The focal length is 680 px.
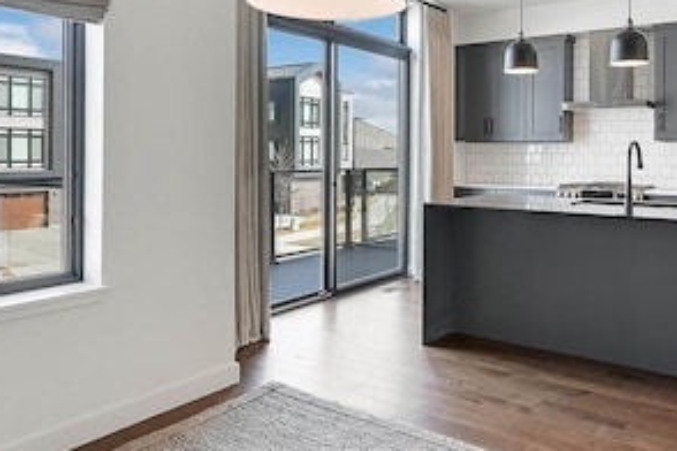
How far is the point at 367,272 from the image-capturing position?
6335 millimetres

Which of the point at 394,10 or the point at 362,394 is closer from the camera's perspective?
the point at 394,10

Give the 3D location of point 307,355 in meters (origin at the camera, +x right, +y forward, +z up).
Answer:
(-0.18, 4.23, -0.78)

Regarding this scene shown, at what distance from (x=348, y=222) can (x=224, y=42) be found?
110 inches

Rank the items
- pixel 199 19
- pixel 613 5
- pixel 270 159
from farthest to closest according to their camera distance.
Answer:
pixel 613 5
pixel 270 159
pixel 199 19

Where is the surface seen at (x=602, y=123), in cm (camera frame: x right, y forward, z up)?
(260, 644, 102)

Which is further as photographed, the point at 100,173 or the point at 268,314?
the point at 268,314

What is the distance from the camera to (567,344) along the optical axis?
163 inches

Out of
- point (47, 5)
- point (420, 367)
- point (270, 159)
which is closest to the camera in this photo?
point (47, 5)

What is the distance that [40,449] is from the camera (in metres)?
2.90

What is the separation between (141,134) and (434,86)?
3.98 metres

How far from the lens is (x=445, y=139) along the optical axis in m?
6.75

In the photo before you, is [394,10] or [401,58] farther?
[401,58]

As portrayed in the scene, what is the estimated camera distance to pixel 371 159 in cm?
623

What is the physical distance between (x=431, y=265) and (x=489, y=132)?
9.54 feet

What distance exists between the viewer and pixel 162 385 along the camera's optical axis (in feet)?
11.1

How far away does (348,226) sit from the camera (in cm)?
604

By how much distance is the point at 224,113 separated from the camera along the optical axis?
138 inches

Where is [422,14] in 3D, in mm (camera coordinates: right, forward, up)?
(830, 6393, 2065)

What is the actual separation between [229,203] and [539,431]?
6.23 ft

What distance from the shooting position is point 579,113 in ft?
21.5

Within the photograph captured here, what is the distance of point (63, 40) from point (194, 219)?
1041mm

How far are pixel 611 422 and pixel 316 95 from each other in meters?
3.36
